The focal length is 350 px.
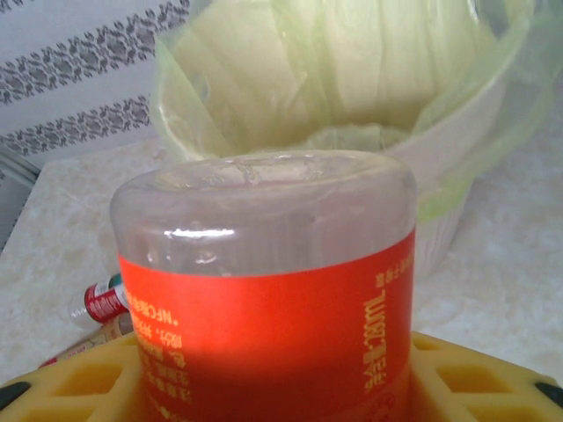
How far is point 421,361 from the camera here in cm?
7.1

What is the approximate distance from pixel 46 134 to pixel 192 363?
89.4 cm

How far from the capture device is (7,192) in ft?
2.692

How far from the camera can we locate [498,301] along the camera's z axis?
1.270 ft

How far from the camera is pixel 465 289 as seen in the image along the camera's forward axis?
15.90 inches

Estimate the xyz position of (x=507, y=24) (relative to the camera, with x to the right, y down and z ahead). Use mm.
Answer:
(154, -130, 234)

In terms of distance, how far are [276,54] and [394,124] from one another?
0.176m

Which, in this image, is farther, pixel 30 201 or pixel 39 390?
pixel 30 201

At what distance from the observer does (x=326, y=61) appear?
397mm

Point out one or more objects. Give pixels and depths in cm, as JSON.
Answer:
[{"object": "bottle", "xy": [265, 291], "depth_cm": 4.7}]

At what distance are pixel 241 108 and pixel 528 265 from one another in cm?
37.2

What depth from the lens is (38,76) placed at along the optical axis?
24.64 inches

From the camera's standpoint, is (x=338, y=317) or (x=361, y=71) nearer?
(x=338, y=317)

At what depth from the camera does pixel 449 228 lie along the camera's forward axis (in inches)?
12.49

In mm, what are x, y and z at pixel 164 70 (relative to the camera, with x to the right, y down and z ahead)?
(-96, -117, 280)

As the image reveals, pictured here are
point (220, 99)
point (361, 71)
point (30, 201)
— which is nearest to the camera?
point (220, 99)

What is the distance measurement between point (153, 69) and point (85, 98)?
0.563 ft

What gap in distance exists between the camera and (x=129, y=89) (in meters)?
0.641
